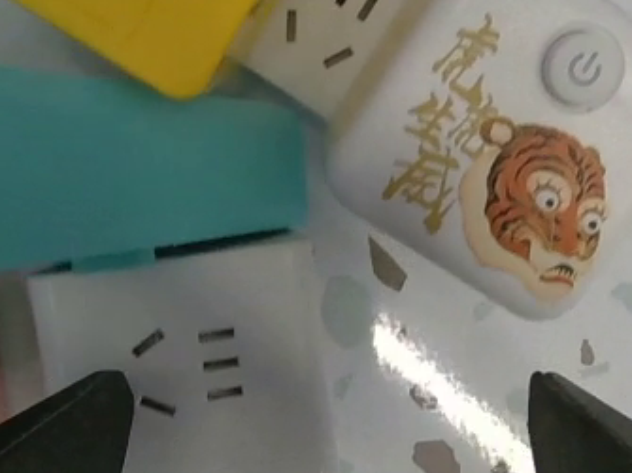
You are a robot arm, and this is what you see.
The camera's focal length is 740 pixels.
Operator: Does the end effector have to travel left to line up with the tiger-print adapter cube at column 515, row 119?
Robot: no
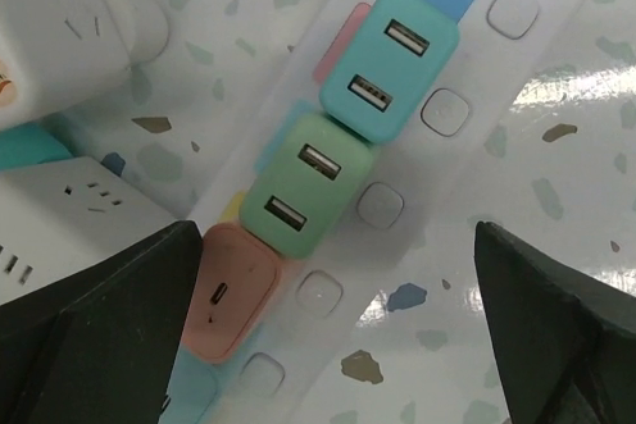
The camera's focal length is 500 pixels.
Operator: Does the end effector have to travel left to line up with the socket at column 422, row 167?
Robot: no
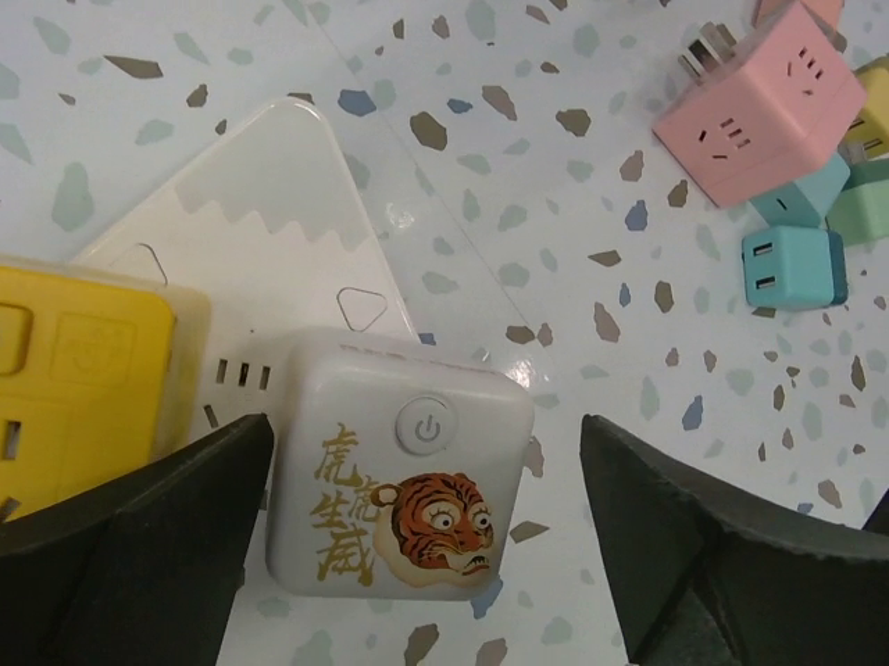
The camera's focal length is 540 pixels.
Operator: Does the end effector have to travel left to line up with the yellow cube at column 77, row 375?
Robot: yes
